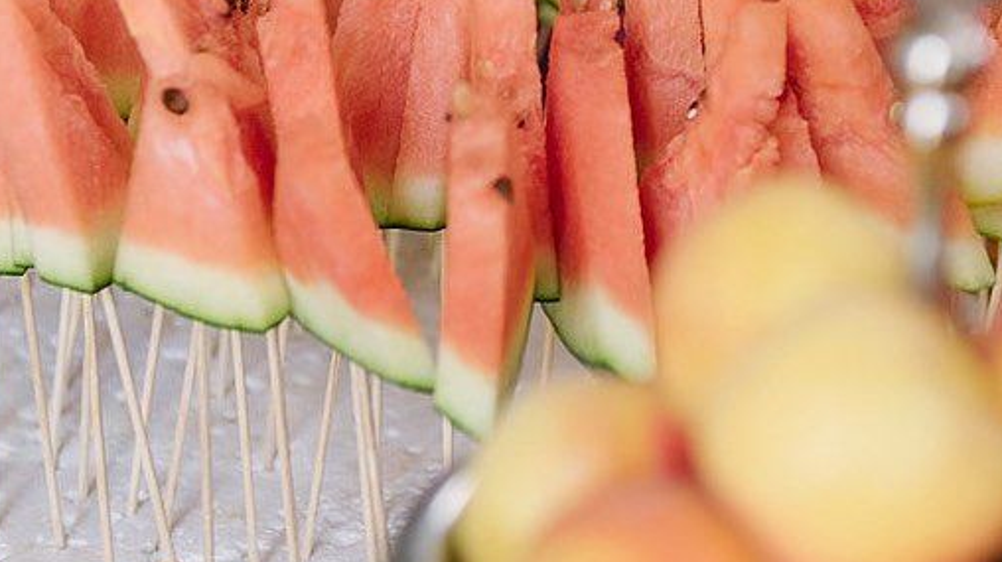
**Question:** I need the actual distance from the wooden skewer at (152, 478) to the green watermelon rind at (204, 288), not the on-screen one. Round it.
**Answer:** 7 cm

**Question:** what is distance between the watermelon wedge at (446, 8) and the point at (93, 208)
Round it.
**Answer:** 9 cm

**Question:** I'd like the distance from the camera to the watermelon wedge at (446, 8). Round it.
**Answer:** 77 cm

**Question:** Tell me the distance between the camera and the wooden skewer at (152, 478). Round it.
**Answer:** 77 cm

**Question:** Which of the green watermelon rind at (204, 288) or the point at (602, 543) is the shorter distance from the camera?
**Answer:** the point at (602, 543)

